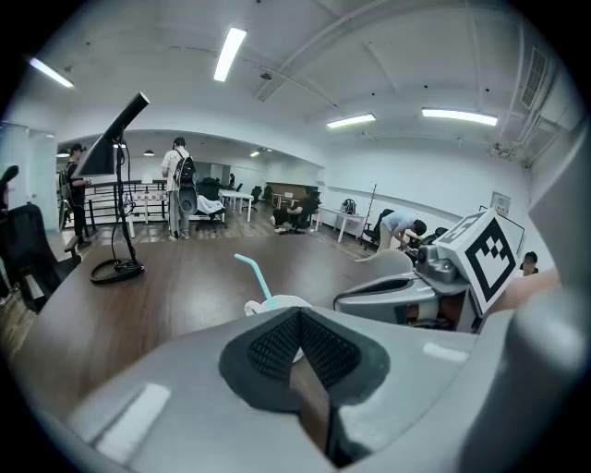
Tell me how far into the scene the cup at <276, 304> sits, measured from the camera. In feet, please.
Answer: Around 0.7 feet.
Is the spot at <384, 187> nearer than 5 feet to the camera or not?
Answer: No.
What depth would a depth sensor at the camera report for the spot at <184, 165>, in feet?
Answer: Around 4.9 feet.
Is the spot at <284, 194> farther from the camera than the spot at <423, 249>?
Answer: Yes.
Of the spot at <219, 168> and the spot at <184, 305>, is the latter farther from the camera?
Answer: No.
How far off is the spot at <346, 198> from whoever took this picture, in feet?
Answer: Around 13.0 feet.
